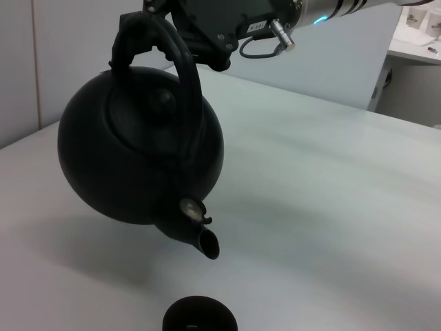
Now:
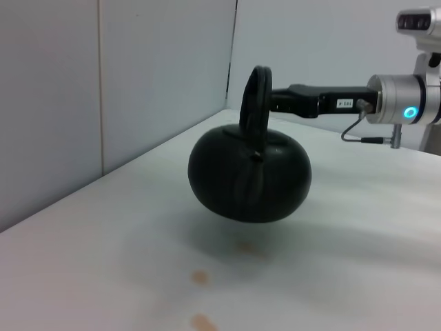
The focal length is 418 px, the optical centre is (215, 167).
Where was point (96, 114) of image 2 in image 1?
[30, 60]
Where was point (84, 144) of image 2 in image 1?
[17, 93]
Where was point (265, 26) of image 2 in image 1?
out of view
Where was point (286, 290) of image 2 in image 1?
[230, 245]
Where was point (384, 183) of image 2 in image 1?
[331, 141]
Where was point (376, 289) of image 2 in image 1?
[317, 242]
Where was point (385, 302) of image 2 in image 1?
[325, 254]
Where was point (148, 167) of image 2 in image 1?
hidden
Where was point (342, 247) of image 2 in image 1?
[287, 202]
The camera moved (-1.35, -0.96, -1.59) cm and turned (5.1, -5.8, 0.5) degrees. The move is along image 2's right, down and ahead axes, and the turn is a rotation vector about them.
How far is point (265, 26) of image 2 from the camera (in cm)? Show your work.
Match in image 1: out of view, so can't triangulate
Depth by eye ≈ 80.7 cm
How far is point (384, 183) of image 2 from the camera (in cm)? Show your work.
Match in image 1: (331, 141)
Lens distortion: small
With the camera's turn undone = (331, 141) rotated by (-5.1, 5.8, -0.5) degrees = (378, 177)
Parallax in x = 378 − 384 = -6 px, too small to triangulate
Depth by eye ≈ 63.1 cm
